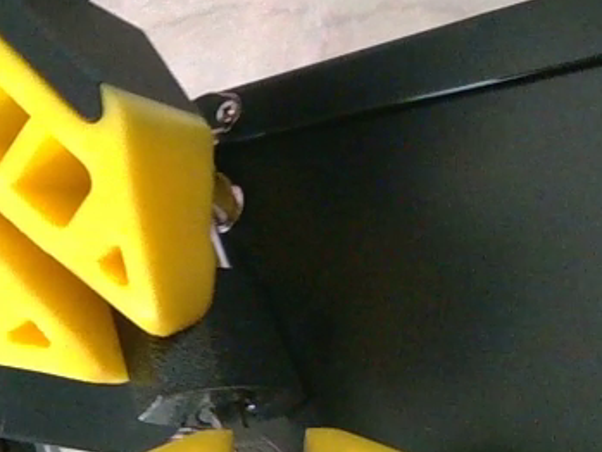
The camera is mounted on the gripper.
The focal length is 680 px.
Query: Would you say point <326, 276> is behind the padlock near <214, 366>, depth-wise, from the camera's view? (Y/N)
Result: Y
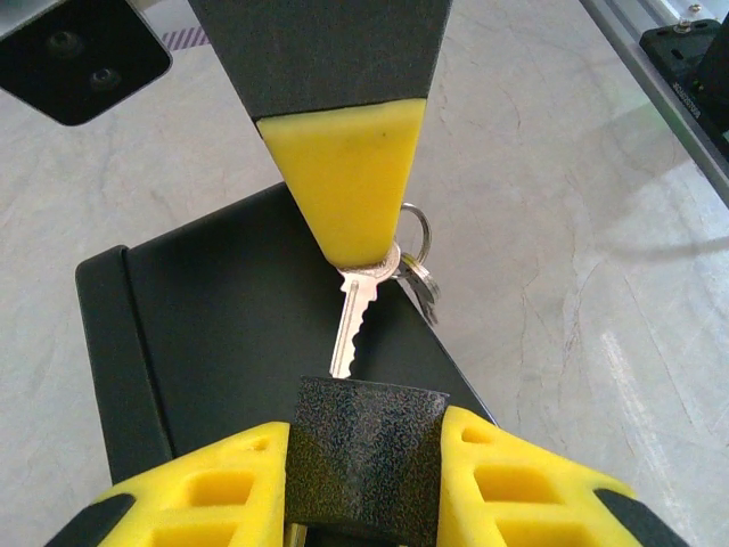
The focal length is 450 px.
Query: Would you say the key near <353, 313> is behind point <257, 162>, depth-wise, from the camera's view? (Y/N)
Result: N
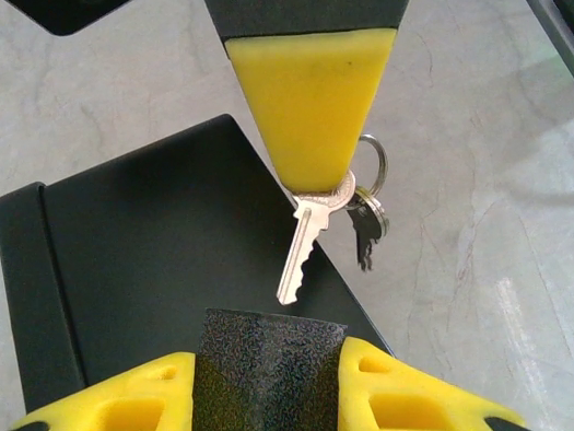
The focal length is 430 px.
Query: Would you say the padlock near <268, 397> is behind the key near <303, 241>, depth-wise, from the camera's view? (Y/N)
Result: N
